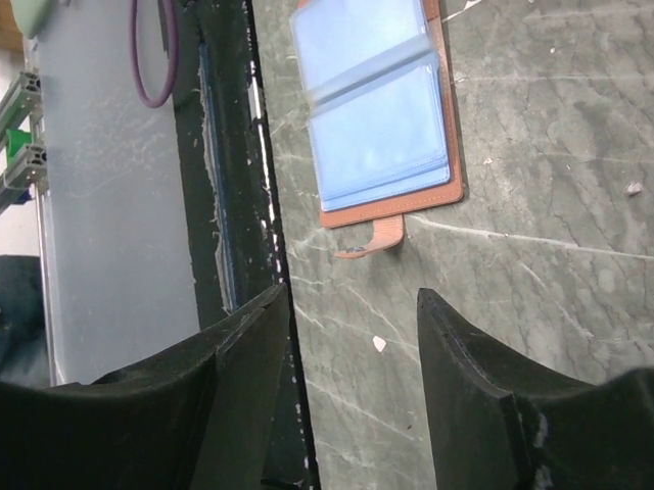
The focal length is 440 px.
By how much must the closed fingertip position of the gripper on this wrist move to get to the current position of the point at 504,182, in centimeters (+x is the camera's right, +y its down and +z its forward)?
(8.1, -4.9, 6.6)

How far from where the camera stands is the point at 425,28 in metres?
0.24

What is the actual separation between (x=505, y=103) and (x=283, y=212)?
17.5 cm

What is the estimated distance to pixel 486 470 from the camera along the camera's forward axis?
0.06m

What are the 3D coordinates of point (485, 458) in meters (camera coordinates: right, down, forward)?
(0.022, 0.030, 0.060)

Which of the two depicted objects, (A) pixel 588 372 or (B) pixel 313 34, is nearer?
(A) pixel 588 372

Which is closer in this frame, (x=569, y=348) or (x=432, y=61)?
(x=569, y=348)

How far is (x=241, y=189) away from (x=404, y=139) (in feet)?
0.54

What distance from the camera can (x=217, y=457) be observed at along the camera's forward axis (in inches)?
3.24

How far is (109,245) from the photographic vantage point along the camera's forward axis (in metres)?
0.55

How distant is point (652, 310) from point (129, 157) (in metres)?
0.50

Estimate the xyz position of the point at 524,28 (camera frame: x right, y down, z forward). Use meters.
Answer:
(0.096, -0.106, 0.206)

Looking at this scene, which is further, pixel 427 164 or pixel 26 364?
pixel 26 364

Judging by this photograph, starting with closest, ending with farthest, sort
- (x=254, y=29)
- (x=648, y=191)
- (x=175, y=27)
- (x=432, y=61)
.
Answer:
(x=648, y=191) < (x=432, y=61) < (x=254, y=29) < (x=175, y=27)

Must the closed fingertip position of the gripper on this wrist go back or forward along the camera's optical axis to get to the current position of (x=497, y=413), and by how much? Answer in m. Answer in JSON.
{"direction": "back", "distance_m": 0.096}

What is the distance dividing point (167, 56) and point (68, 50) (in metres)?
0.29

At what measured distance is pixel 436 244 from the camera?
0.793 ft

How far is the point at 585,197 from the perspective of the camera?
0.19 m

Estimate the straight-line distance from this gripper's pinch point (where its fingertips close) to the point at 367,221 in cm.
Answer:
13.2

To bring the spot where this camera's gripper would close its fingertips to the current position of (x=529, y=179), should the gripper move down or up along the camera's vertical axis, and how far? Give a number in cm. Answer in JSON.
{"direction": "up", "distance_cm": 5.0}

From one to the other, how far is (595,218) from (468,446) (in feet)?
0.52

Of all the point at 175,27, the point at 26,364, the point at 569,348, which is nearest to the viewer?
the point at 569,348

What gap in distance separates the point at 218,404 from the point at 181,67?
0.41 metres

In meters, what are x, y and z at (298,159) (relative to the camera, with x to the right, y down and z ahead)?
(-0.019, -0.061, 0.319)

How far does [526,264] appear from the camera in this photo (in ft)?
0.68

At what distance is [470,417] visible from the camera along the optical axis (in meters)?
0.07

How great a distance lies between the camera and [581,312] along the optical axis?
0.625ft
